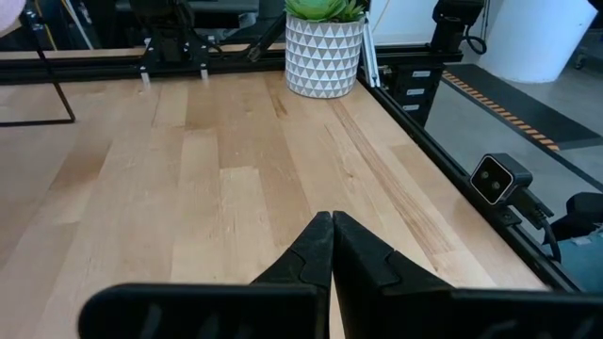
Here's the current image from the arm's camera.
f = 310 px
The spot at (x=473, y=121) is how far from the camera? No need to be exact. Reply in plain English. From the viewpoint of this photo, the spot at (x=473, y=121) is 2.0 m away.
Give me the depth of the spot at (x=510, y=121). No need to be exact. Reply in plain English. The spot at (x=510, y=121) has a depth from the camera of 2.0 m.
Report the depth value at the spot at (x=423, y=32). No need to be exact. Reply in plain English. The depth of the spot at (x=423, y=32) is 2.9 m.
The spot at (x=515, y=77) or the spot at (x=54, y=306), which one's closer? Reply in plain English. Of the spot at (x=54, y=306) and the spot at (x=515, y=77), nearest the camera position is the spot at (x=54, y=306).
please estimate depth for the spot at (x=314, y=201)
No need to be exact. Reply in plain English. The spot at (x=314, y=201) lies at roughly 0.3 m from the camera.
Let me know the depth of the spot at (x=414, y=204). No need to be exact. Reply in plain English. The camera is separated from the spot at (x=414, y=204) by 0.3 m.
